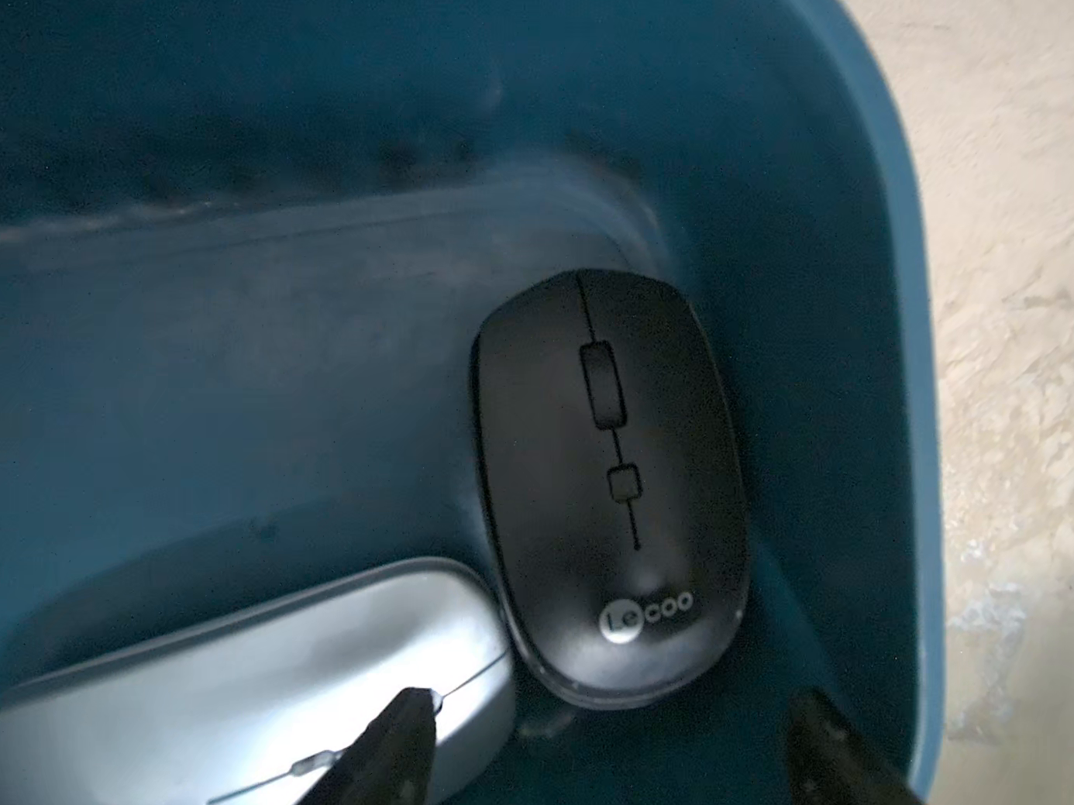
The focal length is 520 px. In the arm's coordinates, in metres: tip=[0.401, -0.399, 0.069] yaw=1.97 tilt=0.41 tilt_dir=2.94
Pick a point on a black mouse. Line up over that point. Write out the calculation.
Black mouse: pixel (616, 510)
Where the gripper would land: (599, 663)
Offset right in the image ≈ 0.005 m
Offset up in the image ≈ 0.030 m
Image right, in the arm's axes = (cos(yaw), sin(yaw)) = (cos(1.97), sin(1.97)) = (-0.389, 0.921)
Image up, in the arm's axes = (-sin(yaw), cos(yaw)) = (-0.921, -0.389)
Move = offset right × image right + offset up × image up = 0.005 × (-0.389, 0.921) + 0.030 × (-0.921, -0.389) = (-0.030, -0.007) m
New position = tip + move = (0.401, -0.399) + (-0.030, -0.007) = (0.371, -0.406) m
Length of the move = √((-0.030)² + (-0.007)²) = 0.031 m
Lined up before the move (within 0.02 m)? 0.031 ≥ 0.02, so no
